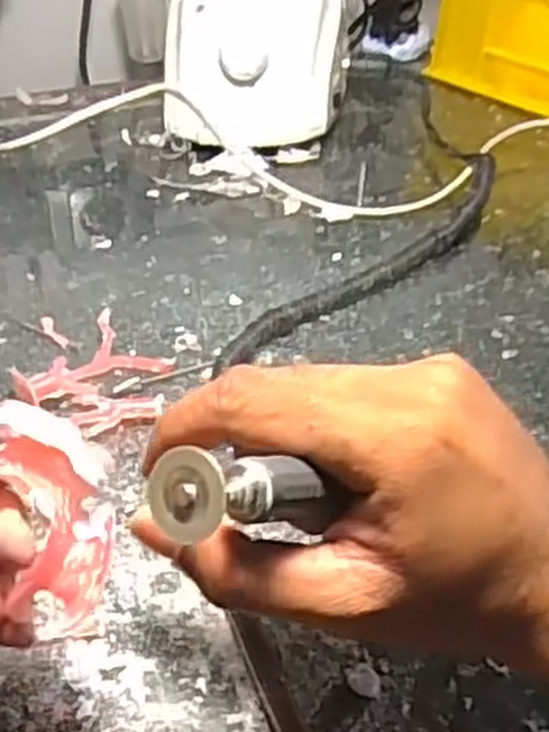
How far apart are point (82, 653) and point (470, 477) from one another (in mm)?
156

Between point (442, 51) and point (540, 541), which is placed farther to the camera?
point (442, 51)

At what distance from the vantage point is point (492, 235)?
0.519 m

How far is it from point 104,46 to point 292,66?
0.560 ft

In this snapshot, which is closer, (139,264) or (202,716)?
(202,716)

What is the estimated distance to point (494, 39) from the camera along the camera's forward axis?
0.620 metres

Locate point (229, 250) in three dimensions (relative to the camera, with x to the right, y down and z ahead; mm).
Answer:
(-26, -59, 497)

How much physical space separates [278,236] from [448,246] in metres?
0.090

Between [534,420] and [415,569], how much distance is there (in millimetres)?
201

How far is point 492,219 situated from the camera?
20.87 inches

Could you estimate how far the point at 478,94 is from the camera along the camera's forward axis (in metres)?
0.637

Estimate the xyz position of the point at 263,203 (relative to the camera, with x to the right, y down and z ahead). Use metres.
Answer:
(-0.008, -0.089, 0.535)

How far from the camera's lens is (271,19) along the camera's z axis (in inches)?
21.77

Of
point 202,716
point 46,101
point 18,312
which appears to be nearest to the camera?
point 202,716

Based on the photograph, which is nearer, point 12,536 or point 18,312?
point 12,536

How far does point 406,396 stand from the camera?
0.767 feet

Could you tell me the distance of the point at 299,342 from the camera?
1.450 ft

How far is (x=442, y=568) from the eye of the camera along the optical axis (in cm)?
22.8

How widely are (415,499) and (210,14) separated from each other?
40.7 centimetres

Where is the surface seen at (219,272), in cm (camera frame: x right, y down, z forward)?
(-3.0, -4.7, 48.1)

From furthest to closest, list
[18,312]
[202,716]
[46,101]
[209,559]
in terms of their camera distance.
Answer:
[46,101], [18,312], [202,716], [209,559]

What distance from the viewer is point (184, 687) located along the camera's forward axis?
29.3 centimetres

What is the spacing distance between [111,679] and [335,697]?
79 millimetres
